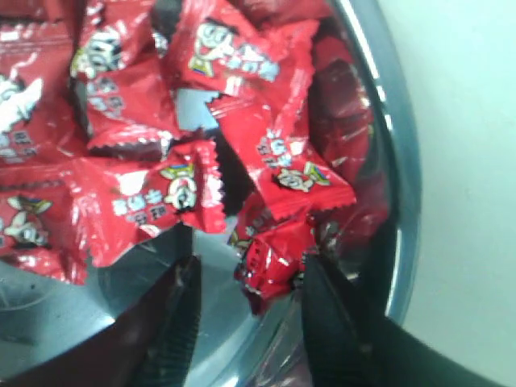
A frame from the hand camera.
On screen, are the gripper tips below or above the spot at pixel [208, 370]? Above
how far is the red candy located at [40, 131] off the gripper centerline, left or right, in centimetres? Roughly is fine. Left: 5 centimetres
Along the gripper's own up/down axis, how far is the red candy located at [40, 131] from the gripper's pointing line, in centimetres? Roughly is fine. Up: 5 centimetres
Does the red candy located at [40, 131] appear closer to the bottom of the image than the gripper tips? No
